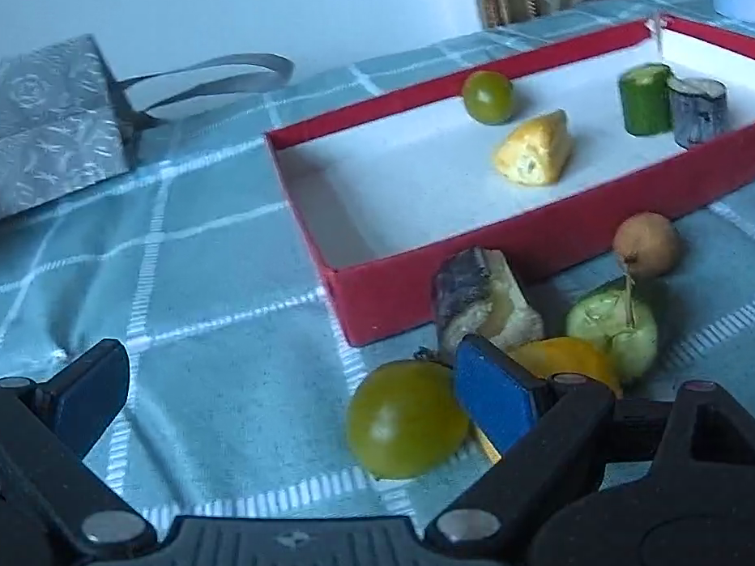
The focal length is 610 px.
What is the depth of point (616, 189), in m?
0.21
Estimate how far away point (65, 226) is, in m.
0.41
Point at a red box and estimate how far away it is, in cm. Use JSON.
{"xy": [390, 185], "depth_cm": 33.1}
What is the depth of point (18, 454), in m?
0.07
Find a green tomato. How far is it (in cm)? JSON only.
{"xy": [485, 93], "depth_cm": 35.5}
